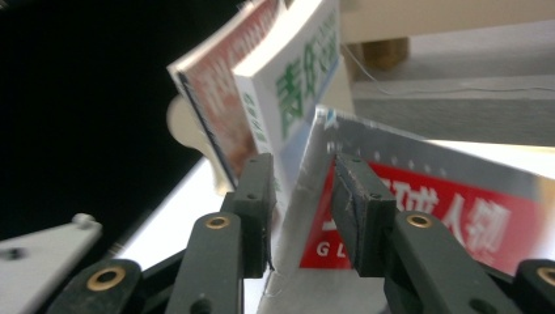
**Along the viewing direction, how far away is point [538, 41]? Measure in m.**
1.60 metres

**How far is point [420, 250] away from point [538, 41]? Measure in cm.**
222 centimetres

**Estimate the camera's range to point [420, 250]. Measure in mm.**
60 millimetres

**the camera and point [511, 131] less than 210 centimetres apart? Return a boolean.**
True

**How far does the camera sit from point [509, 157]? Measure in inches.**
14 inches

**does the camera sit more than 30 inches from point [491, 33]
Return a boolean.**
True

